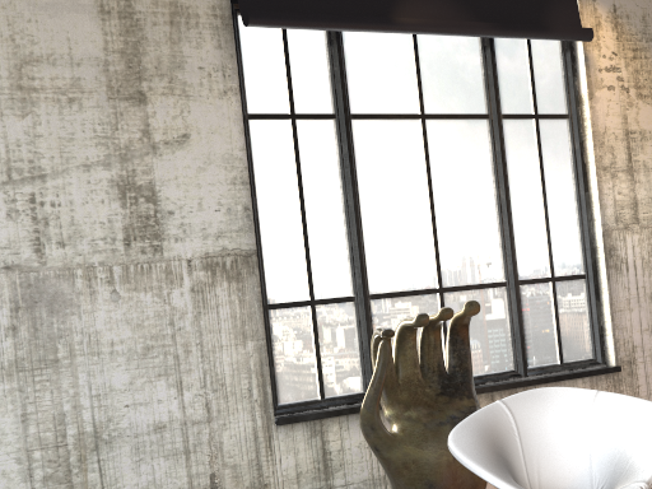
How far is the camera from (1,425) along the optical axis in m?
5.20

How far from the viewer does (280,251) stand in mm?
6190

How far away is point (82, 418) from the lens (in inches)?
213

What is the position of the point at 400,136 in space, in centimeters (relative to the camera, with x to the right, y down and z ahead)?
(44, -63, 669)

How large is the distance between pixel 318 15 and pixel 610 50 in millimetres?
2290

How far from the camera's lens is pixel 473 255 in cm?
688

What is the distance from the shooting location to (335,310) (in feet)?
20.8

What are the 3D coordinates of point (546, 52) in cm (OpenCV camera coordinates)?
(141, -122, 735)

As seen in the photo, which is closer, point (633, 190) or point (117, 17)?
point (117, 17)

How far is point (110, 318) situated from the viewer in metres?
5.53

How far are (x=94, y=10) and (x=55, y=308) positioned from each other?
1.50 meters

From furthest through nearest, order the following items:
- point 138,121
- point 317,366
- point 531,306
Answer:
point 531,306 > point 317,366 > point 138,121

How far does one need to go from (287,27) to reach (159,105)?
0.84 metres

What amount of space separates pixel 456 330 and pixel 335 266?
81cm

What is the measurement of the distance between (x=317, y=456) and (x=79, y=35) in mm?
2503

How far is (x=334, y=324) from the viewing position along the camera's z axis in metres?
6.32

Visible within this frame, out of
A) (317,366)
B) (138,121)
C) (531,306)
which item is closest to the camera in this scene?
(138,121)

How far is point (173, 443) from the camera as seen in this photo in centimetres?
563

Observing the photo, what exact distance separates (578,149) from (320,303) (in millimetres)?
2200

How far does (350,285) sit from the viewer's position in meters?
6.40

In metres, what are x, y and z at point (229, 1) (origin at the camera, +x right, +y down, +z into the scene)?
(-0.51, -1.28, 6.08)

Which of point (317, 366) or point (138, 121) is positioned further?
point (317, 366)
